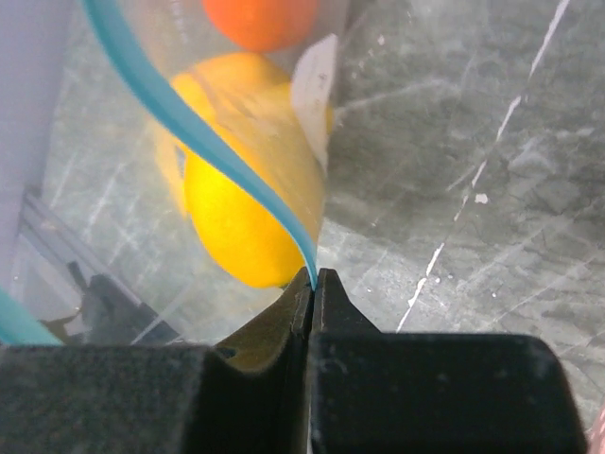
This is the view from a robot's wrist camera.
Query: Say the depth of the point at (17, 113). Round it.
Result: Approximately 53 centimetres.
Query: Seen from the camera, which is farther off, the point at (97, 80) or the point at (565, 162)?
Result: The point at (97, 80), I'd say.
Query: Of the point at (43, 139) and the point at (423, 208), which one is farther from the camera?
Result: The point at (43, 139) lies farther out.
